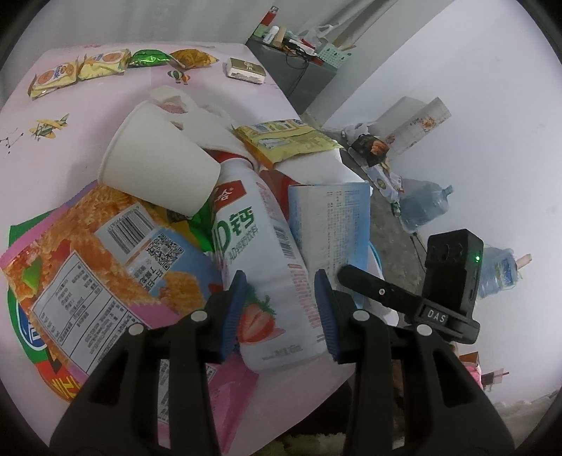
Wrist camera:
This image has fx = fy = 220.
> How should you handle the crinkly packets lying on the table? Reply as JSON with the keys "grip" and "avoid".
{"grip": "pinch gently by an edge", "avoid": "squeezing or crushing the contents"}
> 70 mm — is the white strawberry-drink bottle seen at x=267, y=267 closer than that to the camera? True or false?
False.
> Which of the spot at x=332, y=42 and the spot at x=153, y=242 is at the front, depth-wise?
The spot at x=153, y=242.
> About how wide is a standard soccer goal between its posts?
About 7.32 metres
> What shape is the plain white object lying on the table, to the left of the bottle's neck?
Roughly cylindrical
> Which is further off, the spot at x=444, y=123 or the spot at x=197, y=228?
The spot at x=444, y=123.
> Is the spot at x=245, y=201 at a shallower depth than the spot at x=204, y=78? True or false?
True.
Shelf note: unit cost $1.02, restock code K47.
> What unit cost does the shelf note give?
$1.02
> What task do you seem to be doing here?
Picking up or sorting items on a table
